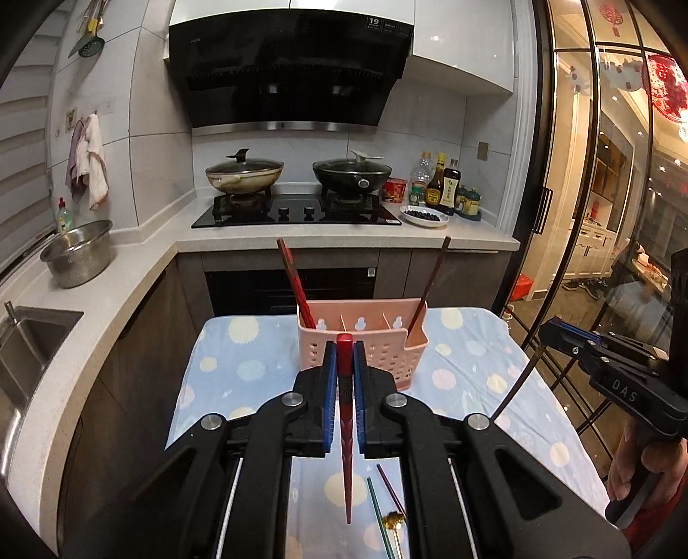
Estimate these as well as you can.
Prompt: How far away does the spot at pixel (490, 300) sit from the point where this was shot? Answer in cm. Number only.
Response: 111.8

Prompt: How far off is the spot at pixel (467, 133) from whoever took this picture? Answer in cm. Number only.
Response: 120.1

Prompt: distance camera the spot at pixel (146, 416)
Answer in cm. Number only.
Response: 45.4

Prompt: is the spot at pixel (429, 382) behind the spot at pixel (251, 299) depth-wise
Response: Nope.

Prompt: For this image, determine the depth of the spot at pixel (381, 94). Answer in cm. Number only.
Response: 94.5

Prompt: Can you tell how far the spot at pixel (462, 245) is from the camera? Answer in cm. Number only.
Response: 91.0

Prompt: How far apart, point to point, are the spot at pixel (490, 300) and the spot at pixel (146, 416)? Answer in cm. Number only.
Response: 138.2

